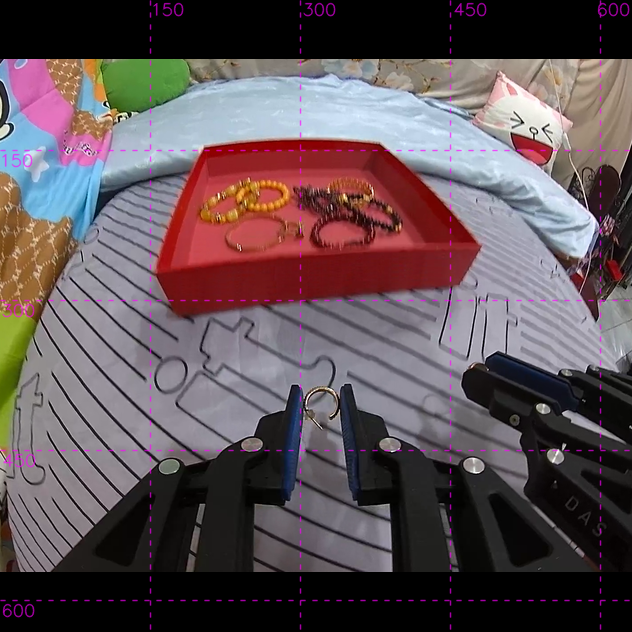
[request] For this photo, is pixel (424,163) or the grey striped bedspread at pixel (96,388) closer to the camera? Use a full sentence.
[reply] Between the grey striped bedspread at pixel (96,388) and pixel (424,163), the nearer to the camera turns out to be the grey striped bedspread at pixel (96,388).
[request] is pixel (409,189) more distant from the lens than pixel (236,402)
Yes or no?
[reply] Yes
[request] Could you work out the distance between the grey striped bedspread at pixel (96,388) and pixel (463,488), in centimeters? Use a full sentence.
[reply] Pixel (463,488) lies at a distance from the grey striped bedspread at pixel (96,388) of about 21.9cm.
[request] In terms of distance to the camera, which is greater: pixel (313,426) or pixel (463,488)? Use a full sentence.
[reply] When pixel (313,426) and pixel (463,488) are compared by camera distance, the farther is pixel (313,426).
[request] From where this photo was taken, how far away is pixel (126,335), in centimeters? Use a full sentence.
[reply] The camera sees pixel (126,335) at a depth of 17.5cm.
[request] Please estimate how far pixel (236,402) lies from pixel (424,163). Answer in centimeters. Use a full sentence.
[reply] From pixel (236,402) to pixel (424,163) it is 41.1cm.
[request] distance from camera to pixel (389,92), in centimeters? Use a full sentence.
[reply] Relative to the camera, pixel (389,92) sits at a depth of 75.0cm.
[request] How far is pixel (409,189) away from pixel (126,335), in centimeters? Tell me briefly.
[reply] Straight-line distance, pixel (409,189) to pixel (126,335): 31.4cm.
